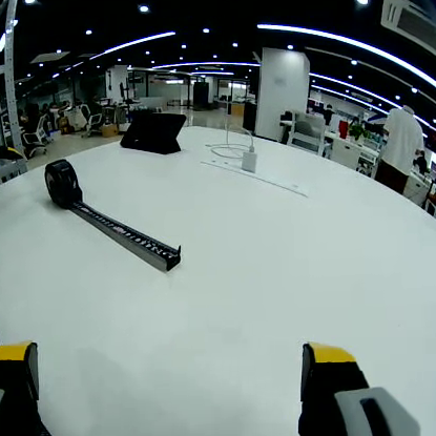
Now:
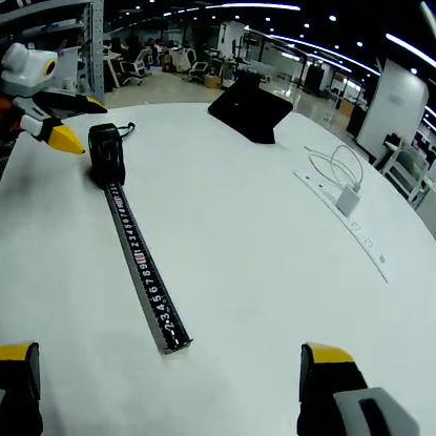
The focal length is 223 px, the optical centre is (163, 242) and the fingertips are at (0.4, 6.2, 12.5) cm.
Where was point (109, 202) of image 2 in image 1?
[78, 213]
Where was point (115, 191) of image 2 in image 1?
[79, 206]
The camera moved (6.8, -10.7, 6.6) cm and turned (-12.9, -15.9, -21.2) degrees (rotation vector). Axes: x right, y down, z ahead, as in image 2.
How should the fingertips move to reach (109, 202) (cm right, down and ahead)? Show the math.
Match in image 1: (78, 213)
Lens distortion: small
Without the rotation = (78, 213) rotated by (12.9, 15.9, 21.2) degrees = (165, 145)
Parallax in y = 145 − 202 = -57 px
Pixels from centre = 145 − 242 = -97 px
Depth = (focal length × move down − pixels from centre × move ahead) ÷ parallax = (223 × (-10.7) − (-97) × 6.6) ÷ (-57) = (-2386.1 − (-640.2)) ÷ (-57) = -1745.9 ÷ (-57) = 30.6 cm
Right of the camera ≈ -7.6 cm
Down from the camera ≈ -5.6 cm
Offset = (right, down, depth) − fingertips = (-7.6, -5.6, 30.6) − (0.4, 6.2, 12.5) = (-8.0, -11.8, 18.1) cm
Between the fingers? no
